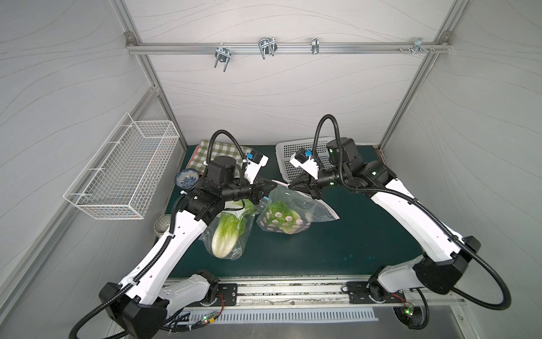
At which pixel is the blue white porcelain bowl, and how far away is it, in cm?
(187, 180), 106.7 cm
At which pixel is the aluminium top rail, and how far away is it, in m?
(280, 47), 0.793 m
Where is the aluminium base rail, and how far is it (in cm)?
(268, 291), 76.4 cm
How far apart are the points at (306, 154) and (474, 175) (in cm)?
60.9
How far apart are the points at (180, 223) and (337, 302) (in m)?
0.63
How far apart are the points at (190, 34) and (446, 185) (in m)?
1.15
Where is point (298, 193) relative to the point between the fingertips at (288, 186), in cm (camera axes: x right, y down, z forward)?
2.9, 2.3, -0.1
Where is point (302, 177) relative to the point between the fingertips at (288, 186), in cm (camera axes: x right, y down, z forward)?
3.7, -3.0, -5.4
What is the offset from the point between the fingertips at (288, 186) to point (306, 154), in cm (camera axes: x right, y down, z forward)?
4.2, -9.5, -10.0
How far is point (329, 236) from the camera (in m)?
0.90
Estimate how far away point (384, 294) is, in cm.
65.4
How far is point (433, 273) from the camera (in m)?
0.43
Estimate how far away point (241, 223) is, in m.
0.85
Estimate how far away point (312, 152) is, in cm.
54.2
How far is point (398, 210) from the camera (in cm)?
45.0
